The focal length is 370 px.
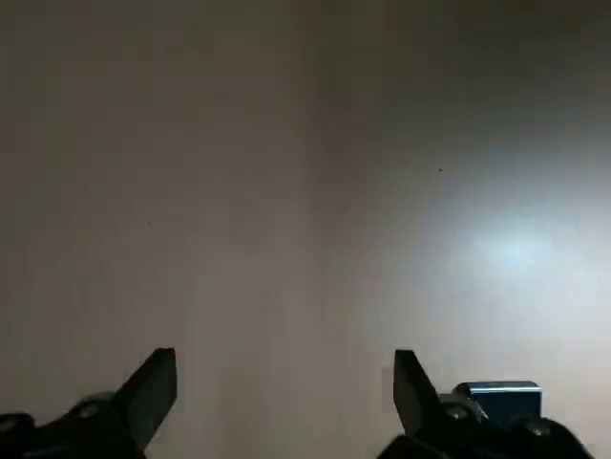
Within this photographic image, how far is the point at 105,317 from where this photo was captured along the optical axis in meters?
0.39

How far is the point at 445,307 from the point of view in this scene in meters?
0.38

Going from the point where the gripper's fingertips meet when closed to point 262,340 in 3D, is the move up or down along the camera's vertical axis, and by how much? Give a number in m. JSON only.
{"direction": "down", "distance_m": 0.060}

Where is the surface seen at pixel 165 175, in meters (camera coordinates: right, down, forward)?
(-0.144, -0.060, 0.375)

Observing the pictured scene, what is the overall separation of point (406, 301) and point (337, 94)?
0.719 ft

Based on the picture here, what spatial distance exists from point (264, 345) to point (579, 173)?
362mm

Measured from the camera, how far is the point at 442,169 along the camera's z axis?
0.37 metres

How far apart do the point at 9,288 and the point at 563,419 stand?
0.60 meters

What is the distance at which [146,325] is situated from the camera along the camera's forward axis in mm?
389

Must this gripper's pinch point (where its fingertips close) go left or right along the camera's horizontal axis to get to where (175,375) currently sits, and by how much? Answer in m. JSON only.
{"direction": "left", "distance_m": 0.042}

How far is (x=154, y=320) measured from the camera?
38.9 centimetres

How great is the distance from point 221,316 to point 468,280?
257mm

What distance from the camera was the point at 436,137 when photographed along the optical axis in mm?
365

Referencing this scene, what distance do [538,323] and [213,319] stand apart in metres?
0.34

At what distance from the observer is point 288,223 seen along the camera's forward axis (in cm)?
37.6

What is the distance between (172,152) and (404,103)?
0.24 metres

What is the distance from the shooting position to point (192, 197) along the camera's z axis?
376mm

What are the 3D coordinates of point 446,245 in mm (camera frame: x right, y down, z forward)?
(140, 11, 373)

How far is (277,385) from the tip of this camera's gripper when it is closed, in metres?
0.26

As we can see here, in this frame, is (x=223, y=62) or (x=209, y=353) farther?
(x=209, y=353)

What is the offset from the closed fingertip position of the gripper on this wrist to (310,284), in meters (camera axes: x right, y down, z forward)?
(0.012, 0.000, 0.225)

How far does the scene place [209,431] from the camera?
15.61 inches

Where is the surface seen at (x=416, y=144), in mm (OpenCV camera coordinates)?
(108, -89, 366)
